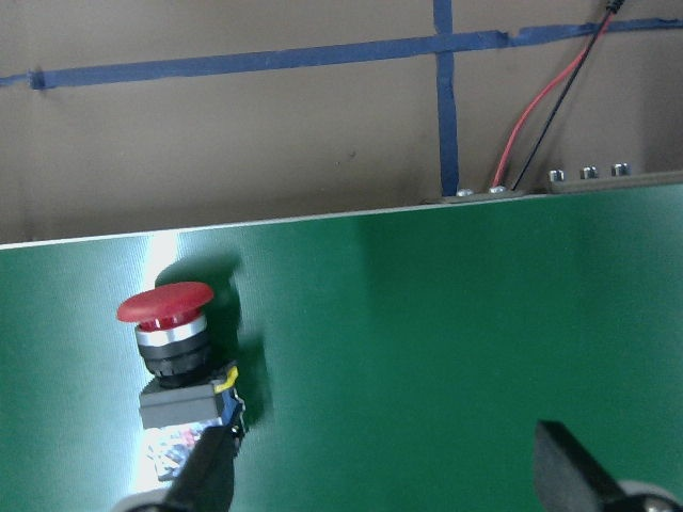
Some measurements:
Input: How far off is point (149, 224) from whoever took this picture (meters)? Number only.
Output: 0.296
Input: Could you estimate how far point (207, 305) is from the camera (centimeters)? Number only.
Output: 22.9
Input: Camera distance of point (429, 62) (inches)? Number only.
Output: 11.0
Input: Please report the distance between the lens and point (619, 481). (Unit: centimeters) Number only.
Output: 22.8
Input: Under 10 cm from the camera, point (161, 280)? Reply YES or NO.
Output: NO
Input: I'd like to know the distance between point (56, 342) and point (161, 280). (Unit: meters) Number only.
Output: 0.061
